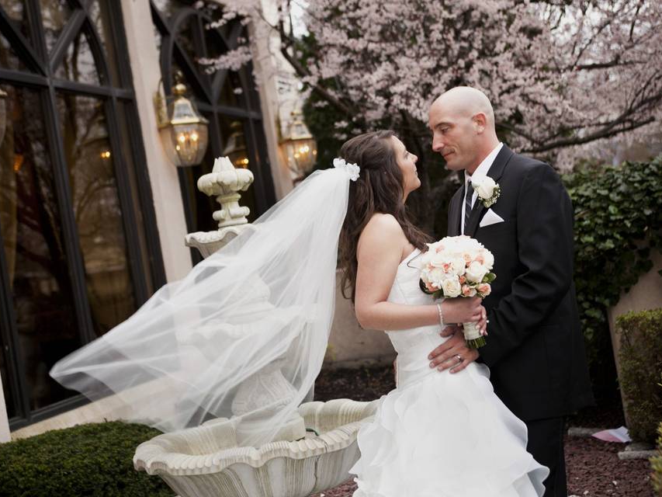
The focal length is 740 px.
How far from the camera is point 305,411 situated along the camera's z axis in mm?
4171

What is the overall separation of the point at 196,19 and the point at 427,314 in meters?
7.18

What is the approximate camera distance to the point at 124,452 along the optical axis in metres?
4.40

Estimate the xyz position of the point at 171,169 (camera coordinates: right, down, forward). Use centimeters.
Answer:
(-166, -82, 766)

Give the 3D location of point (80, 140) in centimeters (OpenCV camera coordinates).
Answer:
(-229, -99, 674)

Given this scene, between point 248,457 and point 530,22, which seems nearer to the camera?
point 248,457

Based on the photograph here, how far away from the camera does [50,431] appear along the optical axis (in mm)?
4876

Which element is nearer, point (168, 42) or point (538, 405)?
point (538, 405)

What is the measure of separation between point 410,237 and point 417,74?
498 centimetres

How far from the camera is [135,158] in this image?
24.5ft

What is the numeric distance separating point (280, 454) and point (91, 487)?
157 centimetres

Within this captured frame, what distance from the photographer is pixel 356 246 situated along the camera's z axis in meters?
3.24

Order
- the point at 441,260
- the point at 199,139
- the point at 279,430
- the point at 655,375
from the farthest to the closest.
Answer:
the point at 199,139 → the point at 655,375 → the point at 279,430 → the point at 441,260

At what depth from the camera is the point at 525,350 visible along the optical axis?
9.83 ft

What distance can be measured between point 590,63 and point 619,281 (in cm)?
381

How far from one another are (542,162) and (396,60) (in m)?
5.07

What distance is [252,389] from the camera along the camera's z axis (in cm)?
370

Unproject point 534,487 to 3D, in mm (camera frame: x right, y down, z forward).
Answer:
(792, 930, 2895)

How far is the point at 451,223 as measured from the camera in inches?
138

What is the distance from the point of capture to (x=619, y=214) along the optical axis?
5502 millimetres

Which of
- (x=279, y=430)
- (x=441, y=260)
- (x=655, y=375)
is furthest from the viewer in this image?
(x=655, y=375)

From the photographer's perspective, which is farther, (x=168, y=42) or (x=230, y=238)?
(x=168, y=42)

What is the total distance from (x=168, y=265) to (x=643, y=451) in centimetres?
463
